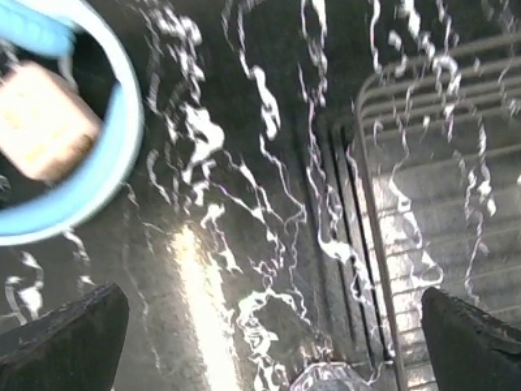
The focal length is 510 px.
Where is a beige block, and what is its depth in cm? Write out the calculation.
Location: (42, 125)
Edges: (4, 154), (71, 91)
Size in pixels = √((71 - 4)² + (154 - 91)²) = 92 px
True size ≈ 6.1 cm
Distance = focal length × true size / size in pixels = 510 × 6.1 / 92 = 33.8 cm
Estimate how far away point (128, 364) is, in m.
0.404
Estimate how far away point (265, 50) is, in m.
0.389
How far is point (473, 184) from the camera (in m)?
0.404
